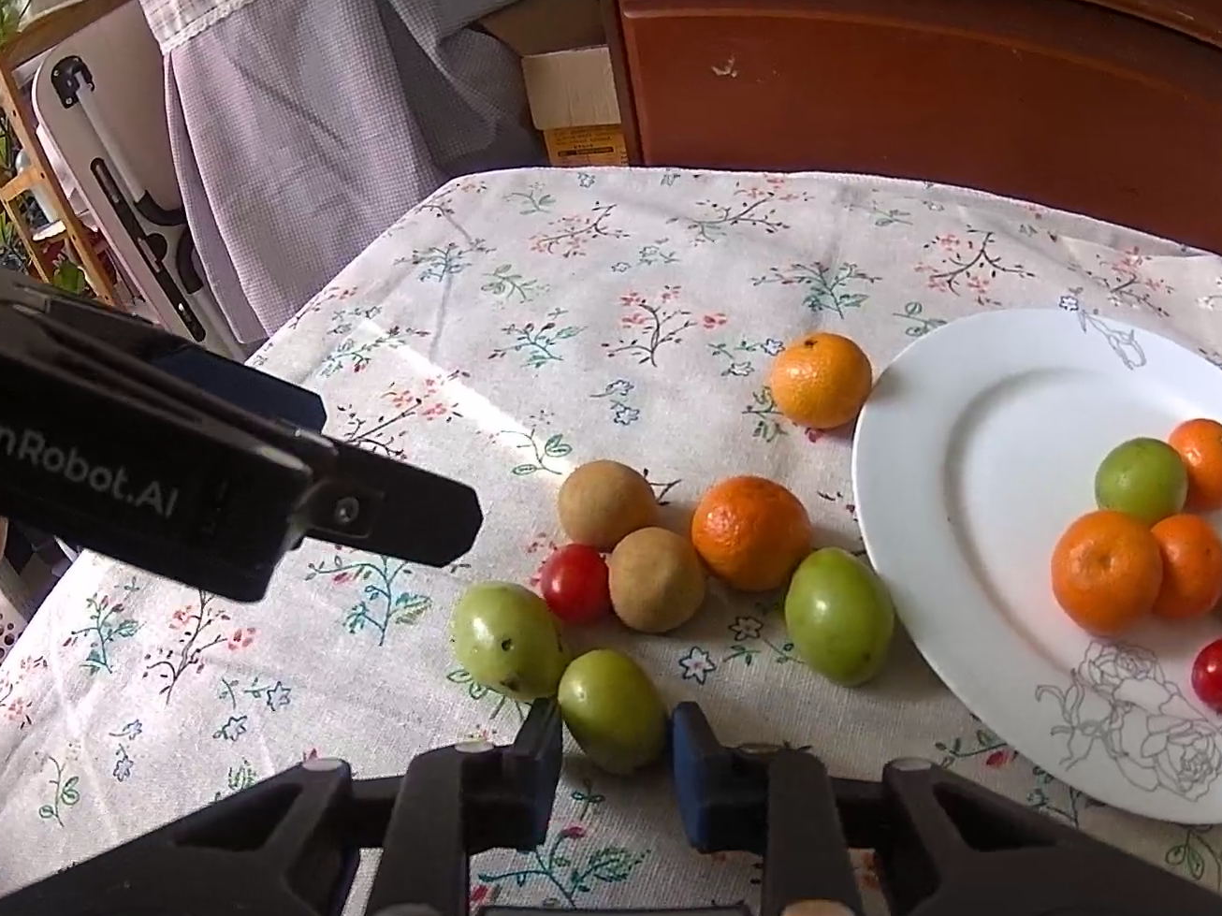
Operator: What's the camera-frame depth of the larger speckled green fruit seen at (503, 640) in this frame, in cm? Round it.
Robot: 17
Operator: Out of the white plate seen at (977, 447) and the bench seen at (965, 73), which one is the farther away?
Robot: bench
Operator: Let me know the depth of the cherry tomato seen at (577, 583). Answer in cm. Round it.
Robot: 19
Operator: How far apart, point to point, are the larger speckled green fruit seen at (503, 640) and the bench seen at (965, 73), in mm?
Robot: 342
